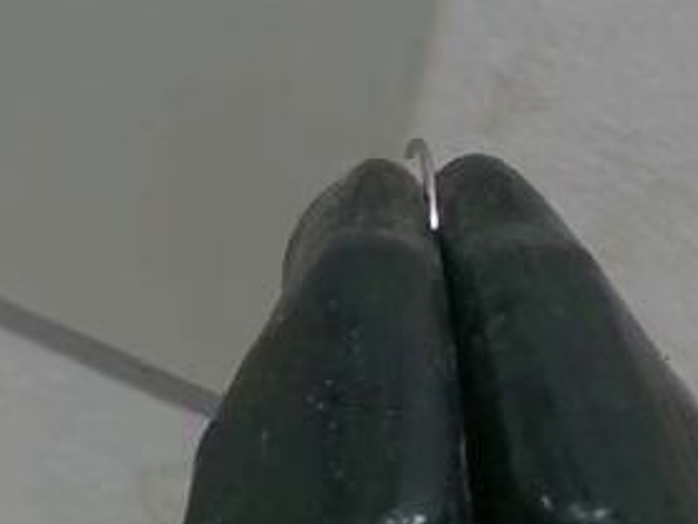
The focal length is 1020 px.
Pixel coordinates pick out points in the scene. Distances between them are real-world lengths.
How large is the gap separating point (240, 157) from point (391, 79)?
0.153 ft

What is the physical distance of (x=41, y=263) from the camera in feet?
0.987

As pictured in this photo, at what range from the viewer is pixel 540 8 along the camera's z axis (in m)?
0.215

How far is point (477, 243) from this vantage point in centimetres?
7.7

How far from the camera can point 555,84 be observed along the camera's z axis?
218mm

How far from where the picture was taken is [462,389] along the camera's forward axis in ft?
0.225

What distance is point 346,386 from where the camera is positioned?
64mm

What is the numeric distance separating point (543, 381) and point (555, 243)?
15 millimetres

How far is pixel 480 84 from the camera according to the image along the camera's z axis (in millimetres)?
225

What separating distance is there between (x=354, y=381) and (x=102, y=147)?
0.749 ft

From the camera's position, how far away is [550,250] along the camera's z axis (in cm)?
7.5

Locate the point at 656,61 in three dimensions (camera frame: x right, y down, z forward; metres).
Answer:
(0.064, -0.041, 0.208)

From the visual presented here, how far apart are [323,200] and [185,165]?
0.587ft

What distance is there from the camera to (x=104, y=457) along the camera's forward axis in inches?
12.07

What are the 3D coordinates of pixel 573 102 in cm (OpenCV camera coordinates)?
(4.8, -3.5, 21.7)

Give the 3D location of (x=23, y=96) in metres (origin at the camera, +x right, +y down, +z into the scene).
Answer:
(-0.093, -0.047, 0.288)

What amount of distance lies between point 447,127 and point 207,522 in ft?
0.587
